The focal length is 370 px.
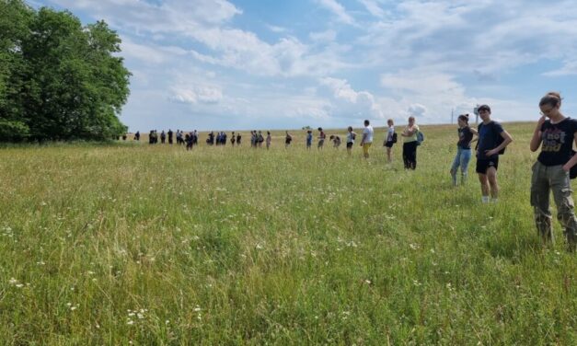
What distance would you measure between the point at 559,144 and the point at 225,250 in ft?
14.6

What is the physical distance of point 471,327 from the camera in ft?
9.74

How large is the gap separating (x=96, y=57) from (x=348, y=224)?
3760cm

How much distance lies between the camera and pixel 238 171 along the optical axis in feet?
41.0

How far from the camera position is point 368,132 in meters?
17.2

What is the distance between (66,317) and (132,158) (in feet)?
47.9

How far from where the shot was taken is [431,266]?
13.6 ft

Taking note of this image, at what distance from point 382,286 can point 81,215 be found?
4560mm

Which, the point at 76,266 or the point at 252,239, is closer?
the point at 76,266

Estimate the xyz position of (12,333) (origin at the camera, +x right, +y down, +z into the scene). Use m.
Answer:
(-2.07, 1.20, 2.80)

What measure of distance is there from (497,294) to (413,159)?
1012 cm

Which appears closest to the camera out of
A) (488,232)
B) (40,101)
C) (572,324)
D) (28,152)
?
(572,324)

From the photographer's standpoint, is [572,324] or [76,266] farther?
[76,266]

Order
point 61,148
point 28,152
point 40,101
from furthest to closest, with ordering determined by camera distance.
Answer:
point 40,101
point 61,148
point 28,152

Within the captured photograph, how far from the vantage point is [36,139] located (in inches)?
1227

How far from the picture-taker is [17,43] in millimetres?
29875

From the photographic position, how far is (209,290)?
3498 mm

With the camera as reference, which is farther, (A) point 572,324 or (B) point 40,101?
(B) point 40,101

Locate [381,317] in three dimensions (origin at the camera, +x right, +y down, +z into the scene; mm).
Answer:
(775, 1208, 3121)

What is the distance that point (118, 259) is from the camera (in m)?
4.18

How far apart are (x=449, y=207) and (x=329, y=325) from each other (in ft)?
16.6

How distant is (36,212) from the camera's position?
5793 mm

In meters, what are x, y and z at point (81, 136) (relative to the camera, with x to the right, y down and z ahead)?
(-19.18, -3.37, 34.69)
